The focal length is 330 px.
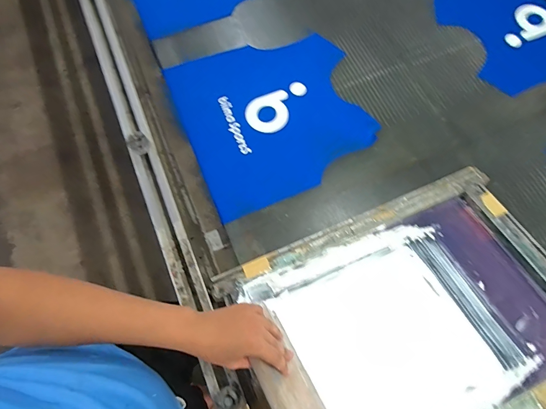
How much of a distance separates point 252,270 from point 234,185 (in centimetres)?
18.9

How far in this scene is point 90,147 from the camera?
5.429ft

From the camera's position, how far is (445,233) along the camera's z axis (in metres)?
0.645

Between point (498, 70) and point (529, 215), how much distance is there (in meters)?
0.369

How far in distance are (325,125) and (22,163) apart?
161.5cm

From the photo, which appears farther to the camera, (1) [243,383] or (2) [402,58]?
(2) [402,58]

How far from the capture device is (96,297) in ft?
1.262

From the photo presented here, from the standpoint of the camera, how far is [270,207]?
2.237ft

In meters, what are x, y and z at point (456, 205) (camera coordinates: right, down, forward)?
(0.366, 0.001, 0.664)

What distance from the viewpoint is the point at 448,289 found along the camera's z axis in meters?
0.597

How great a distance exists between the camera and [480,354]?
53.7cm

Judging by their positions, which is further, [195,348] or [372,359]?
[372,359]

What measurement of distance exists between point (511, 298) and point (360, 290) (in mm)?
252

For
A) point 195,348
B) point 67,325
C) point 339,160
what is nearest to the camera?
point 67,325

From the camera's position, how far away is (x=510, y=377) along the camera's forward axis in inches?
20.32

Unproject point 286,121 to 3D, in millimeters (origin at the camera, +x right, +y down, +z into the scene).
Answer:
(30, -188, 747)

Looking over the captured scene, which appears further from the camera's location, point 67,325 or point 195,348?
point 195,348

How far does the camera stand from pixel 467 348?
1.787 feet

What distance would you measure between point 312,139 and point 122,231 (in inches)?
45.37

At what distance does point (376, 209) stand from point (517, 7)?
707mm

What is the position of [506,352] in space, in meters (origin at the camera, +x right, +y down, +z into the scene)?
(0.376, 0.238, 0.535)

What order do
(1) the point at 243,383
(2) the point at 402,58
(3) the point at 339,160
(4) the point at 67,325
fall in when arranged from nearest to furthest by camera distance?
(4) the point at 67,325
(1) the point at 243,383
(3) the point at 339,160
(2) the point at 402,58

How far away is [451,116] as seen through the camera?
2.512ft
